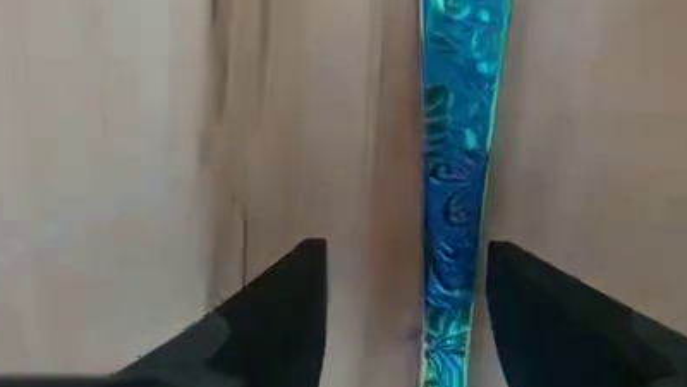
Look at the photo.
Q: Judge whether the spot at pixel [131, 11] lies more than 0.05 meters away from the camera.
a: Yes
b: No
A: a: Yes
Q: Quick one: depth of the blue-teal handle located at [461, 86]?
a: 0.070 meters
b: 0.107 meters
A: b: 0.107 meters
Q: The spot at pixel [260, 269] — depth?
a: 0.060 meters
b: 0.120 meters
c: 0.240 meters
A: b: 0.120 meters
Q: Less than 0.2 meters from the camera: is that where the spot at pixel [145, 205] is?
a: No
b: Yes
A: b: Yes
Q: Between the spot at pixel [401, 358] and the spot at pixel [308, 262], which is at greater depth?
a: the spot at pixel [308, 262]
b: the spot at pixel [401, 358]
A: b: the spot at pixel [401, 358]
